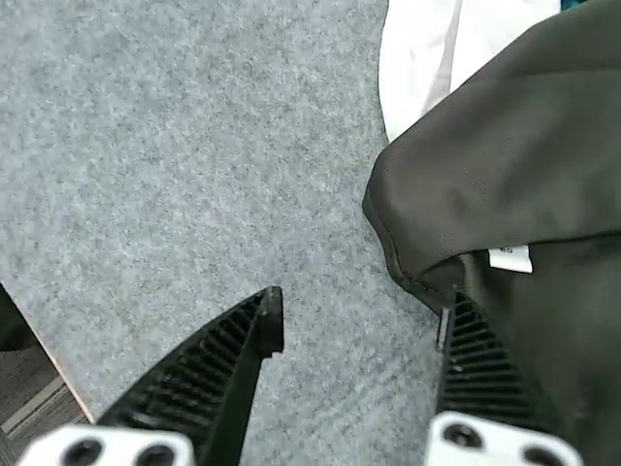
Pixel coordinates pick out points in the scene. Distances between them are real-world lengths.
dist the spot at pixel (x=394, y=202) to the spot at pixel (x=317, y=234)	72 millimeters.
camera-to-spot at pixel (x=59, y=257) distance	303 millimeters.
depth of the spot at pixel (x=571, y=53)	194 millimeters.
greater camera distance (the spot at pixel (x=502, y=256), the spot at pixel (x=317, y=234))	The spot at pixel (x=317, y=234).
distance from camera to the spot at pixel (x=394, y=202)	210 millimeters.
